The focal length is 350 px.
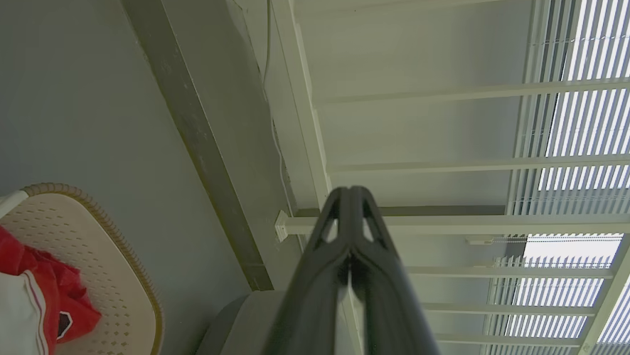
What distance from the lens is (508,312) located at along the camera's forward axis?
3.605ft

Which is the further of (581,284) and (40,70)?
(581,284)

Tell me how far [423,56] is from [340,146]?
1.152 ft

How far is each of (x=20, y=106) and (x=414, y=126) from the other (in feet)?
2.839

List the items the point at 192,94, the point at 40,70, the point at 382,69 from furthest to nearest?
the point at 382,69
the point at 192,94
the point at 40,70

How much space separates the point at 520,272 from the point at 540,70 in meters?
0.604

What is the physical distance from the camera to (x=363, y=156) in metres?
1.082

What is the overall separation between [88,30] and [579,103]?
962 mm

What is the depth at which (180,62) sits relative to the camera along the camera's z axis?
25.13 inches

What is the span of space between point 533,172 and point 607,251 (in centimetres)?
39.4

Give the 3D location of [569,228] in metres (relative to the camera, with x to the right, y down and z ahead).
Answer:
(0.662, 0.134, 0.857)

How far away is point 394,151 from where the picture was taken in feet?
3.462

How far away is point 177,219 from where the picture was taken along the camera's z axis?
2.347ft

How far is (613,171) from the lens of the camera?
80.6 cm

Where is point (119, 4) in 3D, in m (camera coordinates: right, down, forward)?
(-0.326, -0.289, 0.587)

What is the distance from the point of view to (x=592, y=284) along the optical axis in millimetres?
1006

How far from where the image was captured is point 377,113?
999mm

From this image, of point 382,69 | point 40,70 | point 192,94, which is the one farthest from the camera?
point 382,69

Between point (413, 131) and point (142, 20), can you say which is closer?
point (142, 20)

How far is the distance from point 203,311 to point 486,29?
94.4 cm

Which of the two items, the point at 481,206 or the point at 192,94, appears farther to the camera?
the point at 481,206

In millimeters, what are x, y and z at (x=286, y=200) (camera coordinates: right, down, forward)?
(-89, 73, 1108)

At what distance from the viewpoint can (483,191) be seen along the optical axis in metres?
1.024
